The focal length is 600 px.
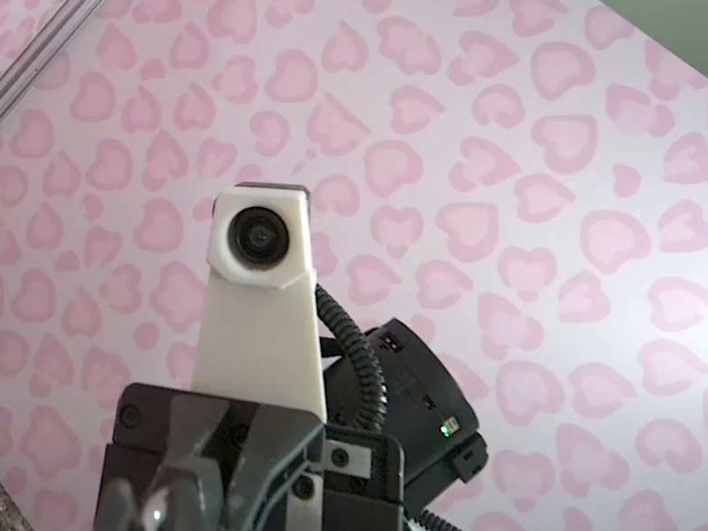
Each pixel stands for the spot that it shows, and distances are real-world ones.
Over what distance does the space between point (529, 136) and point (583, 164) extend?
0.215 ft

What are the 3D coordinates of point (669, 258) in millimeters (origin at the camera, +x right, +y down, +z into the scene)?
(336, -18, 858)

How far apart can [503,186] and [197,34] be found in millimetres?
435

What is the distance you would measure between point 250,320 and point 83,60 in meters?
0.713

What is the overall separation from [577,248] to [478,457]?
57.0 centimetres

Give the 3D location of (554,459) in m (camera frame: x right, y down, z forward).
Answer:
(0.207, 0.200, 0.846)

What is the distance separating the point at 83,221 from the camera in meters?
0.785

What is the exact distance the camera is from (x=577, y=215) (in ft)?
2.793

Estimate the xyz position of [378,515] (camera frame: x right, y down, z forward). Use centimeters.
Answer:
(0.4, 7.6, 22.6)

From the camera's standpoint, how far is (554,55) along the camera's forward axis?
33.49 inches

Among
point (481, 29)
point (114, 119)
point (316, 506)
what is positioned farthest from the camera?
point (481, 29)

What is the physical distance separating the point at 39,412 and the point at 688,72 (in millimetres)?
910

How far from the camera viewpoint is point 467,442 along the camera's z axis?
1.021 feet

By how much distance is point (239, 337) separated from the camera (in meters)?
0.223

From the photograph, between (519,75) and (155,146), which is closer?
(155,146)

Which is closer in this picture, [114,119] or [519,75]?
[114,119]

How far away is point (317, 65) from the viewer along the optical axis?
81.6 cm

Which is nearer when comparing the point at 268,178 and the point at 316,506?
the point at 316,506

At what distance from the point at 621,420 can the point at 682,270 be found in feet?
0.573

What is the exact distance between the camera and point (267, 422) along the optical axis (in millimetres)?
201

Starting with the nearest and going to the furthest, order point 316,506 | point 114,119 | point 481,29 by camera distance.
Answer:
point 316,506, point 114,119, point 481,29

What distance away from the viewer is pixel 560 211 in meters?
0.851

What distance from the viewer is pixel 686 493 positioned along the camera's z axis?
0.851 metres
